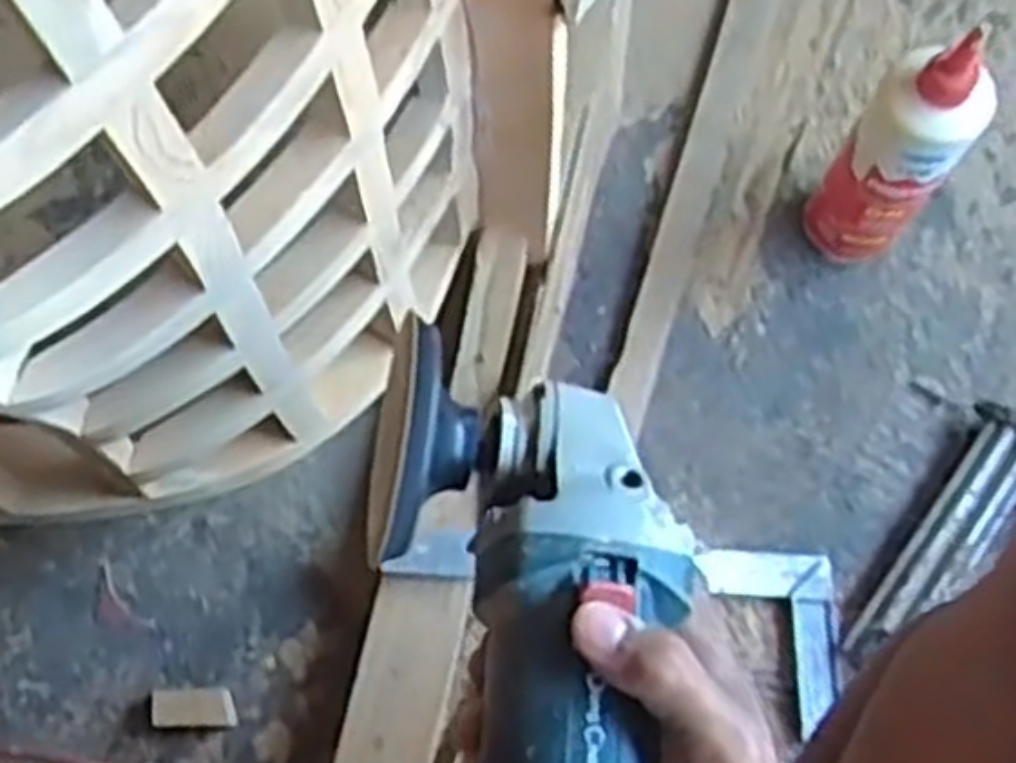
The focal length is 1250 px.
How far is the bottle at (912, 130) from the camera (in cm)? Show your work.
Edges: (985, 29), (811, 246)
True size ≈ 17.9 cm
Size in pixels = √((985 − 811)² + (246 − 29)²) = 278 px
Depth = focal length × true size ÷ size in pixels = 1250 × 17.9 ÷ 278 = 80.5 cm
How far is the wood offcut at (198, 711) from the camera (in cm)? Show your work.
Edges: (148, 708), (236, 708)
True size ≈ 5.7 cm
Size in pixels = 236 − 148 = 88 px
Depth = focal length × true size ÷ size in pixels = 1250 × 5.7 ÷ 88 = 81.0 cm
